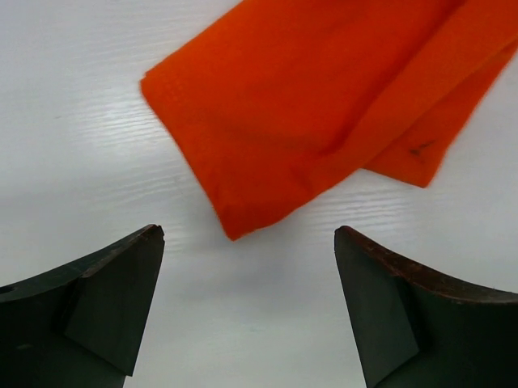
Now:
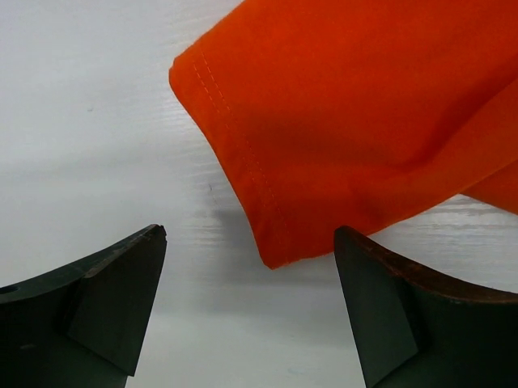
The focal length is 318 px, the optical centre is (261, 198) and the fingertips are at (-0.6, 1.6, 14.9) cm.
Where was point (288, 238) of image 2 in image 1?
[244, 214]
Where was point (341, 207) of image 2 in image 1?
[283, 185]
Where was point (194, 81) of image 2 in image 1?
[164, 90]
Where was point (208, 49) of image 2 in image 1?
[176, 66]
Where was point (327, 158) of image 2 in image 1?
[271, 150]
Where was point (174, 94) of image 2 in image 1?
[146, 101]
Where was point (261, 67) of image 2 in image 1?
[219, 81]
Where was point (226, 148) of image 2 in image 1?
[190, 144]
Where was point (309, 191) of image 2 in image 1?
[259, 175]
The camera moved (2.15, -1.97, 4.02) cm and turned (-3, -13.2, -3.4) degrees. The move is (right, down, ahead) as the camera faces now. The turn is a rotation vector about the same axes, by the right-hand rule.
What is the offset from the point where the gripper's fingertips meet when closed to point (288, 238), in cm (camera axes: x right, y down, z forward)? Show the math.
Same point in image 1: (244, 214)
Lens distortion: small
Corrected for the turn = (244, 214) rotated by (3, 13.2, 3.4) degrees = (317, 199)
Disparity in y = 199 - 238 = -39 px
Pixels from centre = 199 - 198 = 1 px
Depth = (focal length * move down - pixels from centre * move ahead) / disparity = (318 * (-1.97) - 1 * 4.02) / (-39) = (-626.46 - 4.02) / (-39) = -630.48 / (-39) = 16.2 cm
Right of the camera = (x - centre x) * depth / focal length = (288 - 261) * 16.2 / 318 = 1.4 cm
Down from the camera = (y - centre y) * depth / focal length = (238 - 198) * 16.2 / 318 = 2.0 cm
From the fingertips = (right, down, depth) - fingertips = (1.4, 2.0, 16.2) - (-0.6, 1.6, 14.9) = (2.0, 0.4, 1.3) cm
Between the fingers? maybe
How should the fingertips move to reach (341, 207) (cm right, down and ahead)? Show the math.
Same point in image 1: (283, 185)
Lens distortion: small
Corrected for the turn = (283, 185) rotated by (3, 13.2, 3.4) degrees = (361, 171)
Disparity in y = 171 - 207 = -36 px
Pixels from centre = 171 - 198 = -27 px
Depth = (focal length * move down - pixels from centre * move ahead) / disparity = (318 * (-1.97) - (-27) * 4.02) / (-36) = (-626.46 - (-108.54)) / (-36) = -517.92 / (-36) = 14.4 cm
Right of the camera = (x - centre x) * depth / focal length = (341 - 261) * 14.4 / 318 = 3.6 cm
Down from the camera = (y - centre y) * depth / focal length = (207 - 198) * 14.4 / 318 = 0.4 cm
From the fingertips = (right, down, depth) - fingertips = (3.6, 0.4, 14.4) - (-0.6, 1.6, 14.9) = (4.2, -1.2, -0.5) cm
Between the fingers? maybe
